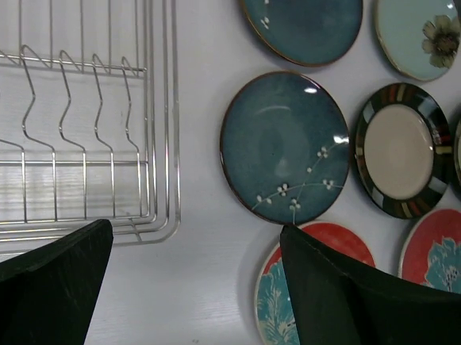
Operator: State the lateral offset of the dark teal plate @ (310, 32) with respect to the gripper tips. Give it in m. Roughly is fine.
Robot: 0.16 m to the right.
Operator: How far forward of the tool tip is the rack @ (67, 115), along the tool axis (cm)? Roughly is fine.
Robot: 21 cm.
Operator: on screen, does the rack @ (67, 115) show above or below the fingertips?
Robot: Above.
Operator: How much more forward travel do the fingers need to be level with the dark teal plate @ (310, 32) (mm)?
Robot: 393 mm.
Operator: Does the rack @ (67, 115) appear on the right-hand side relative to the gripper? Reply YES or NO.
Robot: NO.
